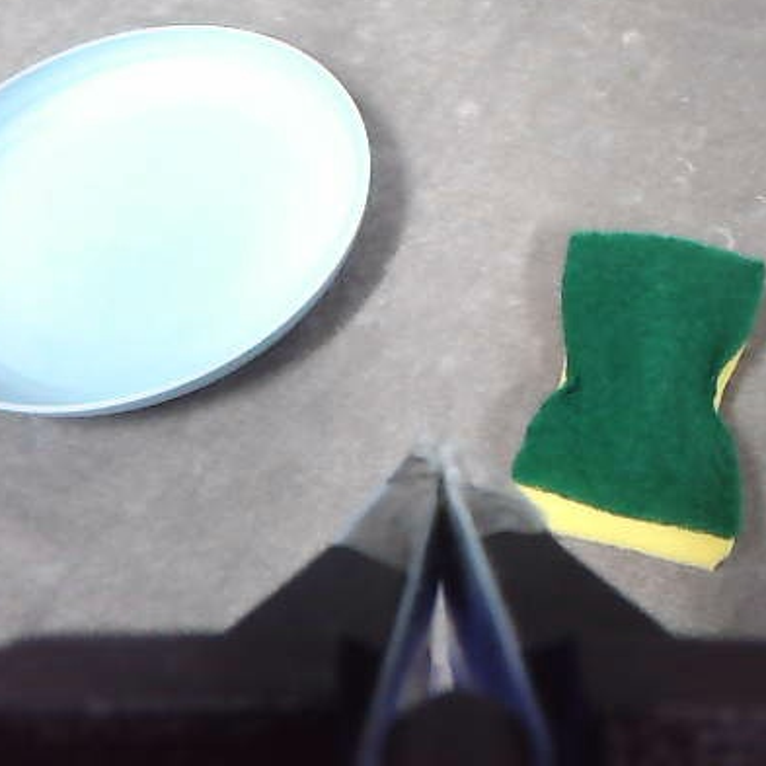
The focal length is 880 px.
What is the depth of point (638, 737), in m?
0.054
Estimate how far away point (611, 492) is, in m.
0.257
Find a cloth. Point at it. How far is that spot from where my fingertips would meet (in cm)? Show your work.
Where the fingertips would meet: at (441, 465), depth ≈ 13.4 cm
Cloth: at (648, 394), depth ≈ 27.0 cm
Forward = object depth - fingertip depth = 27.0 - 13.4 = 13.6 cm
Right of the fingertips ≈ 6.3 cm
Down from the fingertips ≈ 0.5 cm
Straight-line distance = √(forward² + right² + down²) = √(13.6² + 6.3² + 0.5²) = 15.0 cm
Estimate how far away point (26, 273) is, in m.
0.360
